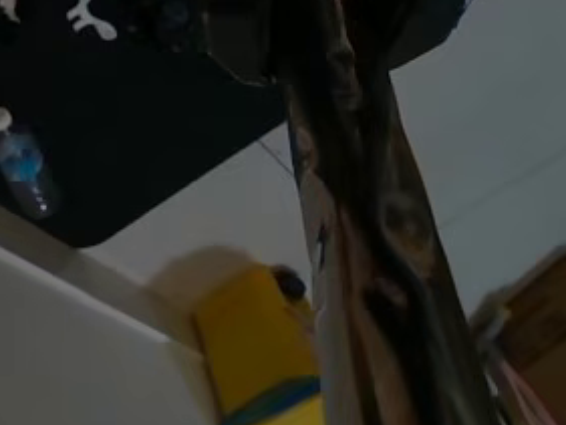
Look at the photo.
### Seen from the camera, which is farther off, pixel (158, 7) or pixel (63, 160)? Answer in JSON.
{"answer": "pixel (63, 160)"}

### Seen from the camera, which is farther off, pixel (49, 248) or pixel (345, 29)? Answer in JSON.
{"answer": "pixel (49, 248)"}

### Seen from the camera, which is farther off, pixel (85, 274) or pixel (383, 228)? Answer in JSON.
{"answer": "pixel (85, 274)"}

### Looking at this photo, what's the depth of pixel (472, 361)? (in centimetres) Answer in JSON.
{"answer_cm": 7.5}

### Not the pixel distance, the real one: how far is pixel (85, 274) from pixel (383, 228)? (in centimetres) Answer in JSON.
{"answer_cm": 104.2}

